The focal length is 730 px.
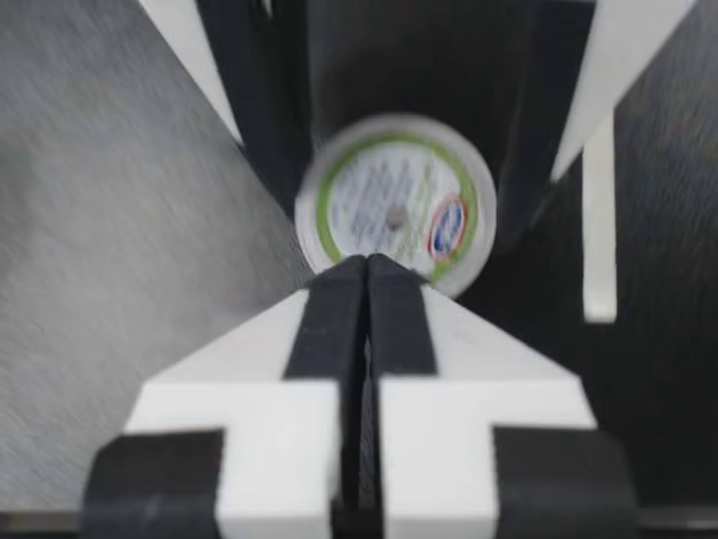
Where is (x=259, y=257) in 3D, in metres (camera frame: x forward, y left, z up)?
(0.213, 0.029, 0.004)

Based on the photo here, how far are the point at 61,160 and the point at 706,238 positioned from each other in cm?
19.3

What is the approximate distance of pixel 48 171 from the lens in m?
0.227

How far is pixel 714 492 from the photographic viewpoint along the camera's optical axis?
186 mm

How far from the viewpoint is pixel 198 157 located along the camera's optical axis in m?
0.222

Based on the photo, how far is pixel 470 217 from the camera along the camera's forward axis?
149 millimetres

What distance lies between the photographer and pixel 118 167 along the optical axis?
0.224 meters

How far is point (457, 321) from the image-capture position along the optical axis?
3.45 inches

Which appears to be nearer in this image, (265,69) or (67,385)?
(265,69)

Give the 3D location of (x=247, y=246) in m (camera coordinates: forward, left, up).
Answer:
(0.214, 0.033, 0.007)

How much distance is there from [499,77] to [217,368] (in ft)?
0.544

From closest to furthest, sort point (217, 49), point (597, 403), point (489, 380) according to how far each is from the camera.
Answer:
1. point (489, 380)
2. point (217, 49)
3. point (597, 403)

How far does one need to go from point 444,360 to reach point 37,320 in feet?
0.582

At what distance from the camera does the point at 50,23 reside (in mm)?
237

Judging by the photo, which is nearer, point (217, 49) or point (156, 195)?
point (217, 49)

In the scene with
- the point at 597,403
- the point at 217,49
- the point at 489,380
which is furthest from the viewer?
the point at 597,403

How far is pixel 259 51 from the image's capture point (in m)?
0.131

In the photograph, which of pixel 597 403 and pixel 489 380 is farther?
pixel 597 403

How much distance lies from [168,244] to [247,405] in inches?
6.24

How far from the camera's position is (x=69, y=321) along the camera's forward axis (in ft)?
0.709

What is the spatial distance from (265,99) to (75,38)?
0.128 m

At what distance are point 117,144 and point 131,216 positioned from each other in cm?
2.4

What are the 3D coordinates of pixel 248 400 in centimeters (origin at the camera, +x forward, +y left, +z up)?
(6.8, 1.0, -1.2)
